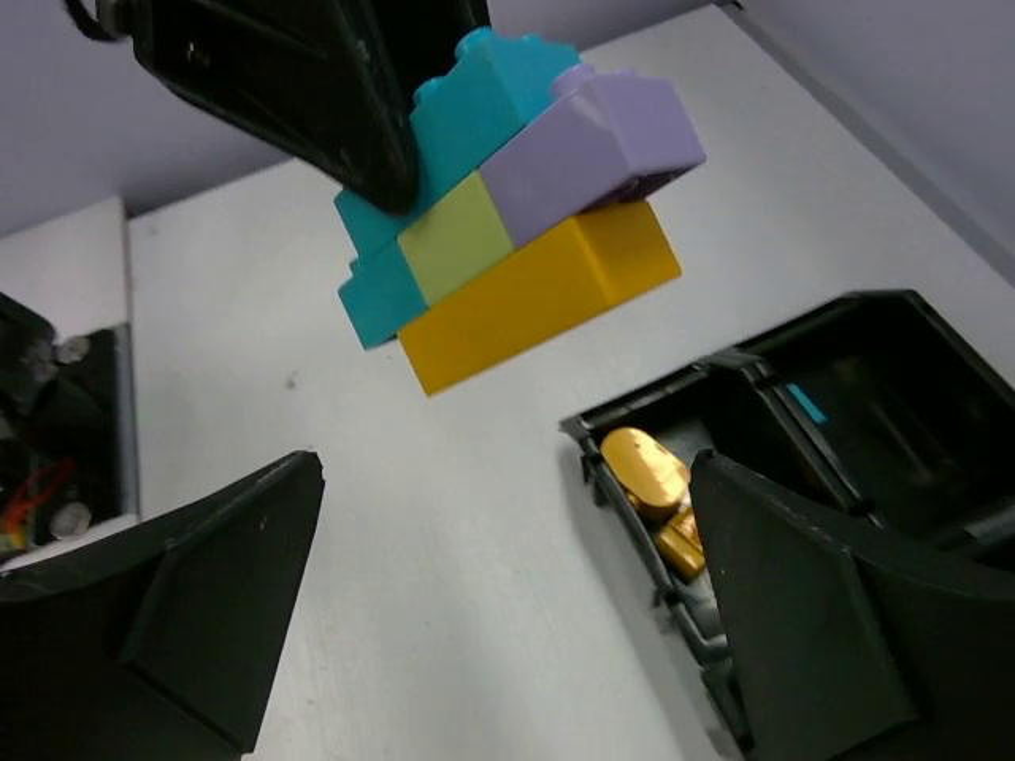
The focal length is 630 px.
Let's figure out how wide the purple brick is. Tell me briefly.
For the purple brick, the width is 1.0 inches.
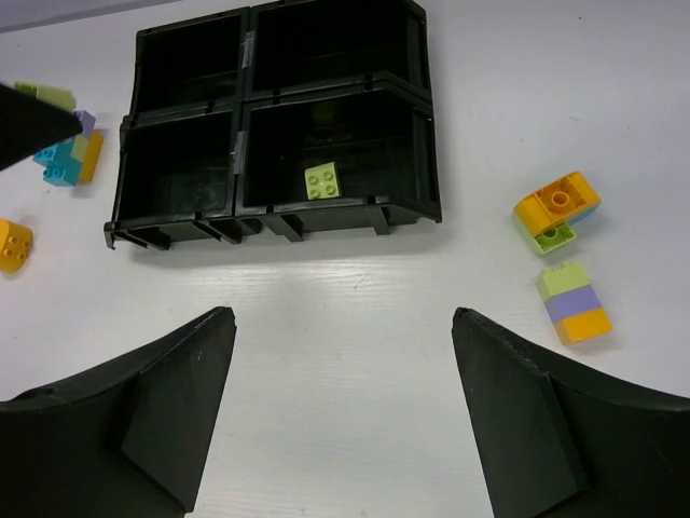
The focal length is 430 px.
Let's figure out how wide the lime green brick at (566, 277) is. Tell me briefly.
For the lime green brick at (566, 277), the width is 0.8 inches.
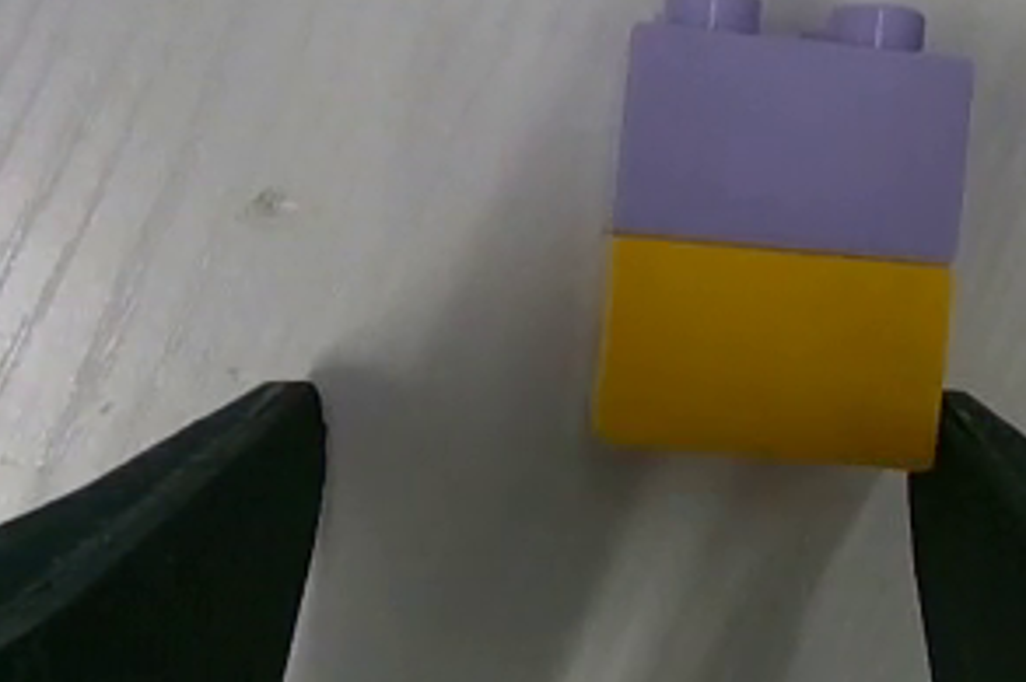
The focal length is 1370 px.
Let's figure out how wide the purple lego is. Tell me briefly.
For the purple lego, the width is 0.8 inches.
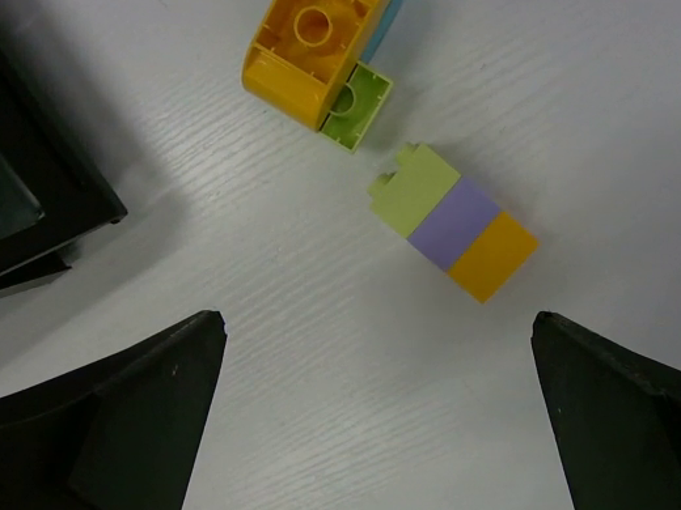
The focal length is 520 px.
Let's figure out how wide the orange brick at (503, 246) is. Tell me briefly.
For the orange brick at (503, 246), the width is 0.7 inches.
